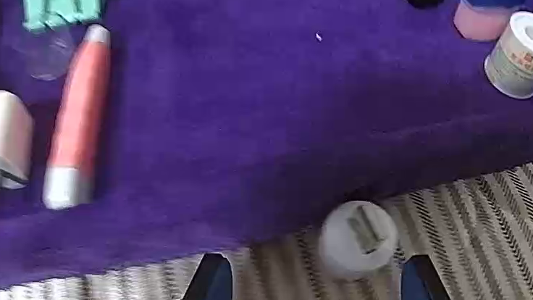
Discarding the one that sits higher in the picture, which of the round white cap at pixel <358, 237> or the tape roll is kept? the round white cap
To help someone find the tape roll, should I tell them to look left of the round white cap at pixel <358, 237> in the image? no
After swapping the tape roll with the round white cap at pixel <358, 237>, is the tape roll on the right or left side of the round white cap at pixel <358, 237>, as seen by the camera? left
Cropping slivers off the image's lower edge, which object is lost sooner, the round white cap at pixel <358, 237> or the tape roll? the round white cap
